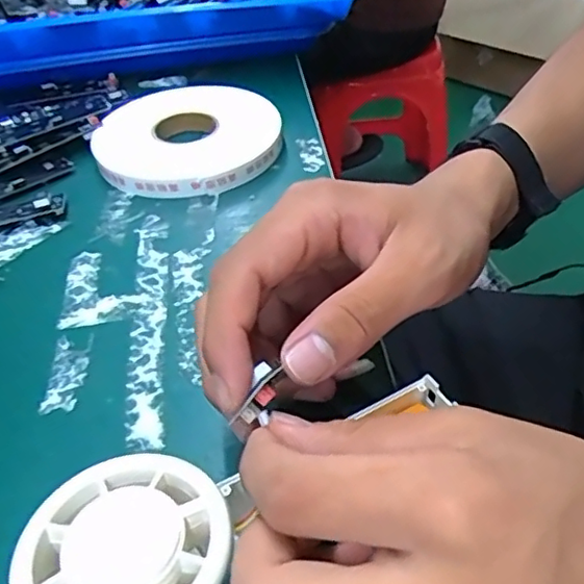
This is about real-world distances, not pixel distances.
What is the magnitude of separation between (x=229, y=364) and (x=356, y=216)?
73 millimetres

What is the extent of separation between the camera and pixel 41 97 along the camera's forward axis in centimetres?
51.3

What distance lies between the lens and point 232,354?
21.3 cm

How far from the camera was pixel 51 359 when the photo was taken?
1.027 ft

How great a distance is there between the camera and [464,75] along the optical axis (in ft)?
6.505

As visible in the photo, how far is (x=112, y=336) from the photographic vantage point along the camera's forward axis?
321mm

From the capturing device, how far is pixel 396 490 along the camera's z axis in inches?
6.13

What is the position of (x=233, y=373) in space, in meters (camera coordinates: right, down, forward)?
(-0.019, 0.026, 0.212)

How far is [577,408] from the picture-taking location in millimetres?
426

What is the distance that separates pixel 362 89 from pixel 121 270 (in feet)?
3.280

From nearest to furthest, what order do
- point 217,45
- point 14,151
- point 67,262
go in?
point 67,262, point 14,151, point 217,45

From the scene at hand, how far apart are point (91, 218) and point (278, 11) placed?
9.03 inches

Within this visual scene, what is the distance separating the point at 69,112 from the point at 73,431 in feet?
0.867

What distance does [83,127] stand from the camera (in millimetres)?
450

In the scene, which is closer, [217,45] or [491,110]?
[217,45]

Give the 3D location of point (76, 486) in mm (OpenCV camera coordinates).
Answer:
(-63, 57, 196)

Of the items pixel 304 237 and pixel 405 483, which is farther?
pixel 304 237

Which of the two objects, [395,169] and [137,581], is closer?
[137,581]

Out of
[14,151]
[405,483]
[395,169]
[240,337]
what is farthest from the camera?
[395,169]

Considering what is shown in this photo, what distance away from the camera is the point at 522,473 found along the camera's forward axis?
0.538 ft

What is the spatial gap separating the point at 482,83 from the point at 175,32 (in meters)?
1.745

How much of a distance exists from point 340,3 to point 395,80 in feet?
2.603

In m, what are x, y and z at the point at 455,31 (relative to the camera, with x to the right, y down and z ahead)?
(0.532, -0.851, 1.913)
